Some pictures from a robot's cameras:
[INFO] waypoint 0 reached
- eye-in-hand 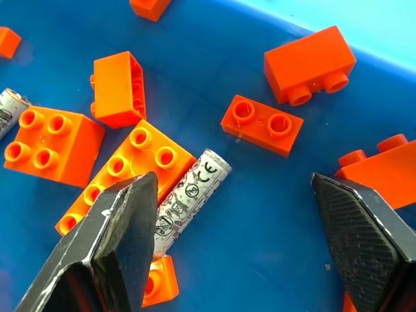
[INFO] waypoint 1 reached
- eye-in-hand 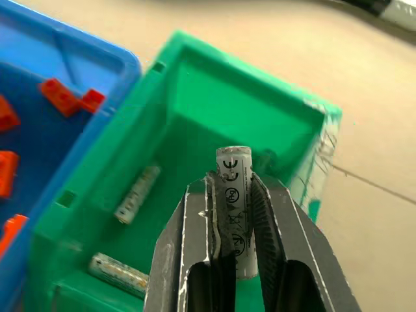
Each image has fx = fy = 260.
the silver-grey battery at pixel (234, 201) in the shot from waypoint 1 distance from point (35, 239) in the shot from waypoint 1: 9 centimetres
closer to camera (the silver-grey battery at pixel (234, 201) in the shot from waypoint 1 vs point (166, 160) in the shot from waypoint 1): The silver-grey battery at pixel (234, 201) in the shot from waypoint 1
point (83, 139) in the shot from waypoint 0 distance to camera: 11 centimetres
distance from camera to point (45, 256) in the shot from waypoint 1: 11 centimetres
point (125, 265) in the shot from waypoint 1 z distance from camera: 16 centimetres
